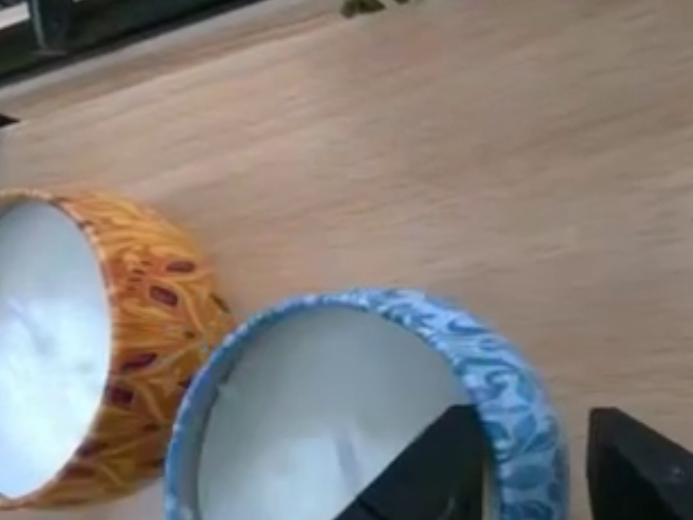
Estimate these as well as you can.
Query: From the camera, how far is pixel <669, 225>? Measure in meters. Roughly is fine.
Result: 0.12
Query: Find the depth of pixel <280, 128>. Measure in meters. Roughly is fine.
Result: 0.16
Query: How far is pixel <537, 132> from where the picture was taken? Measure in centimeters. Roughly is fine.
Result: 13
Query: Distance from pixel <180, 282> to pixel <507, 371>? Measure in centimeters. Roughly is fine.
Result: 7
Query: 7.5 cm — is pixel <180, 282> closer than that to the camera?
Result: No
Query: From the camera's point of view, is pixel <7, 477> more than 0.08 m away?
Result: Yes
